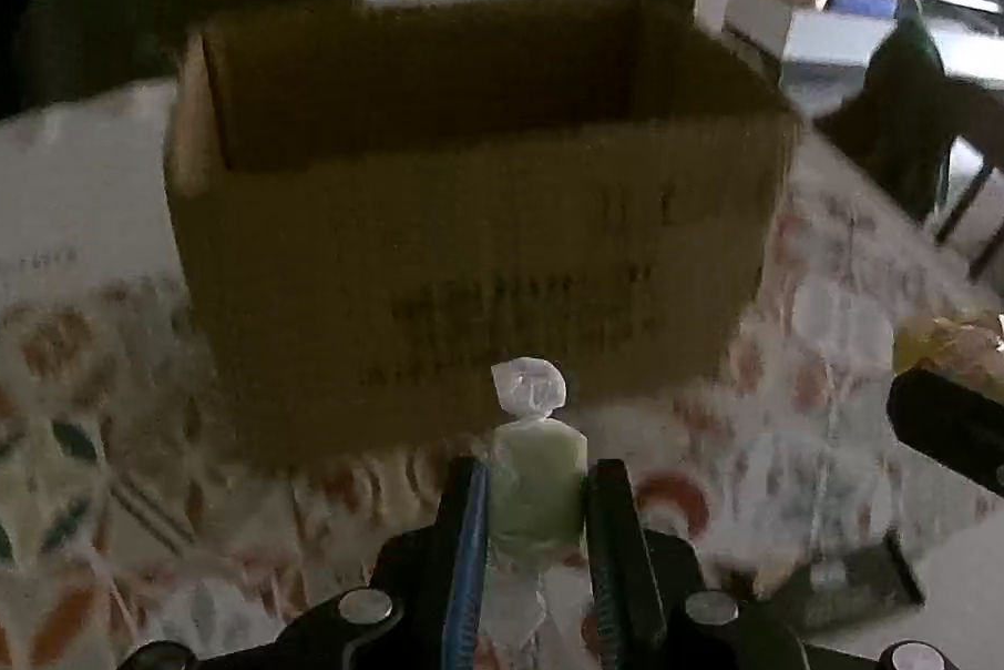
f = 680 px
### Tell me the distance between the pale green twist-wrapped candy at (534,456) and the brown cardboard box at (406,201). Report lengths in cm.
10.7

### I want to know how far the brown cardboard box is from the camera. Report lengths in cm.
20.0

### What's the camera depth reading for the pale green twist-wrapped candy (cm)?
12.0

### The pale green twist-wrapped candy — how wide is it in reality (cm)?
1.7

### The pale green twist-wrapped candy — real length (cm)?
3.6

